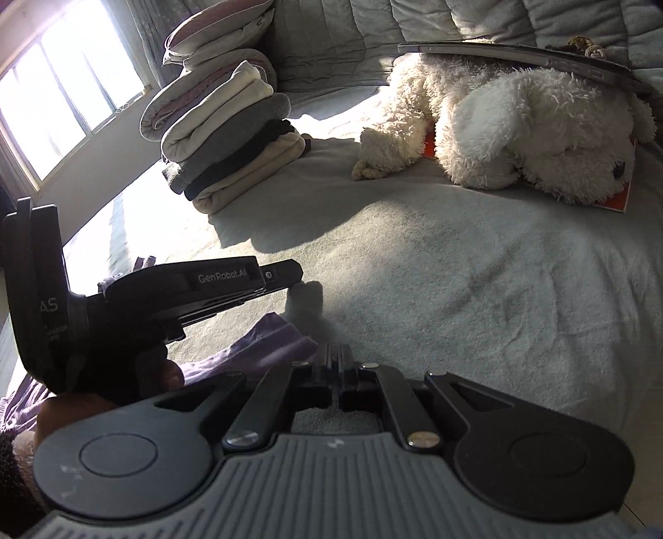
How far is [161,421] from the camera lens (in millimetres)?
55

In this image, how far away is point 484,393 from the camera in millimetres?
72

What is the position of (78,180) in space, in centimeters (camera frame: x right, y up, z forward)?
(-212.9, 80.0, 182.5)

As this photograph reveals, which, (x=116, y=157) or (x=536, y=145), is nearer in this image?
(x=536, y=145)

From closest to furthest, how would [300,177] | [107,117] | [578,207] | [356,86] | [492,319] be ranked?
[492,319] < [578,207] < [300,177] < [356,86] < [107,117]

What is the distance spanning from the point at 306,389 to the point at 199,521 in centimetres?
5.8

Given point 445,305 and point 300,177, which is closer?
point 445,305

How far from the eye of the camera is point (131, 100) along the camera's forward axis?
1.834 metres

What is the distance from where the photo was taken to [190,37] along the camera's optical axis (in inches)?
27.52

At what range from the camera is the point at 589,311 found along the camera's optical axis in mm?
123

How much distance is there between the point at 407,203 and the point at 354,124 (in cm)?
25.5

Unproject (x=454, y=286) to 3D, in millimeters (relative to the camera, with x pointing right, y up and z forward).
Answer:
(72, -6, 174)

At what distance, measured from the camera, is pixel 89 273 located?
0.551 metres

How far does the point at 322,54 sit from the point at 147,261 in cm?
71.5

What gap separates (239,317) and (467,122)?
235 millimetres

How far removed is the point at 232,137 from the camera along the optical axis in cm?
37.3

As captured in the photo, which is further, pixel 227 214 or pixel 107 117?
pixel 107 117

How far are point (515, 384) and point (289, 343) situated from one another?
4.75 inches

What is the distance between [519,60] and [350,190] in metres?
0.204

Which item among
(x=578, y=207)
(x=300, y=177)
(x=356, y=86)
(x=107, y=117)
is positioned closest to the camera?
(x=578, y=207)

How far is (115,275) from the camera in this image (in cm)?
44.6

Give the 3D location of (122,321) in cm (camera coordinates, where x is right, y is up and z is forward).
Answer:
(-8.7, -1.9, 10.4)

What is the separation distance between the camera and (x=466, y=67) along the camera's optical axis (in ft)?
0.734
